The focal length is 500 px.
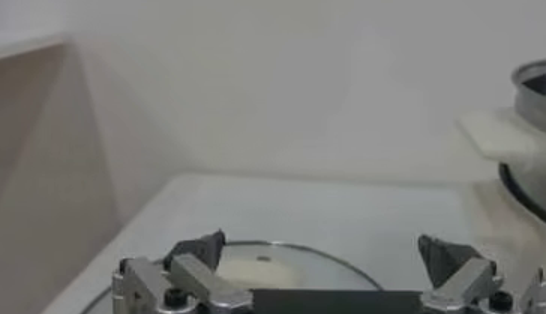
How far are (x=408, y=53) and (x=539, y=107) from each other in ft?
1.19

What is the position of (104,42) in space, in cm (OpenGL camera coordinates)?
(-24.4, 16.6, -72.3)

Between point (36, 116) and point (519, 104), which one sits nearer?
point (519, 104)

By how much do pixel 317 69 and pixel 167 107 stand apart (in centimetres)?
22.8

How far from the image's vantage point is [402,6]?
0.62 meters

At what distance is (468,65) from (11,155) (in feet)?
2.33

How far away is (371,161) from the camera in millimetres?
685

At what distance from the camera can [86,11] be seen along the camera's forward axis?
715mm

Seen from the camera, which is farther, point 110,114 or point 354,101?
point 110,114

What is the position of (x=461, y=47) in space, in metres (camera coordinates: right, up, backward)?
(0.243, 0.141, -0.617)

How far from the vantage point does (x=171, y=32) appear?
27.39 inches

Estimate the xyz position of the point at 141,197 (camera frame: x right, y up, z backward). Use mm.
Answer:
(-202, -62, -786)

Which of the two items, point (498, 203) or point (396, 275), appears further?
point (396, 275)

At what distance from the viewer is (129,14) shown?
2.301 ft

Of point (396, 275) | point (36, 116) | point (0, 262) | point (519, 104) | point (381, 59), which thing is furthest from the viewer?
point (0, 262)

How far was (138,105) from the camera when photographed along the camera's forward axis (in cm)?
74.1

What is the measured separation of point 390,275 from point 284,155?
272 millimetres

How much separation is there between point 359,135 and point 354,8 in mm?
172

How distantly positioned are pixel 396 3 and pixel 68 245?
25.44 inches

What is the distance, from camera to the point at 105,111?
75.6 cm

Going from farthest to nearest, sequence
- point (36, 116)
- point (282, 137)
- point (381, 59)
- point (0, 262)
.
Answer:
point (0, 262)
point (36, 116)
point (282, 137)
point (381, 59)

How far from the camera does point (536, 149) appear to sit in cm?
27.9

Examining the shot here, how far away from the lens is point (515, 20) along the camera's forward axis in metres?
0.59
